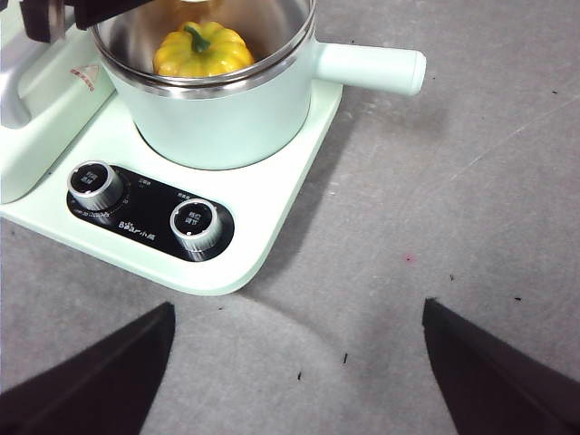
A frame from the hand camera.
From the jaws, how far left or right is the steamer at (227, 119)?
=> Left: 5 cm
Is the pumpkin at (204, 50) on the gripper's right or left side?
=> Left
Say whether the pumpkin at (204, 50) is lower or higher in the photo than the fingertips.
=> Higher
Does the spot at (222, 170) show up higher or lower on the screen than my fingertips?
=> Higher
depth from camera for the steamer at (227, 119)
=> Approximately 28 cm
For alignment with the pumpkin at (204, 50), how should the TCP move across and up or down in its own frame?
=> Left: 7 cm, up: 8 cm
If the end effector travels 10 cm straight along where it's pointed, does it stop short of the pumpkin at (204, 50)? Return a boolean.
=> True
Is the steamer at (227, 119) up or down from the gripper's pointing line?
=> Up
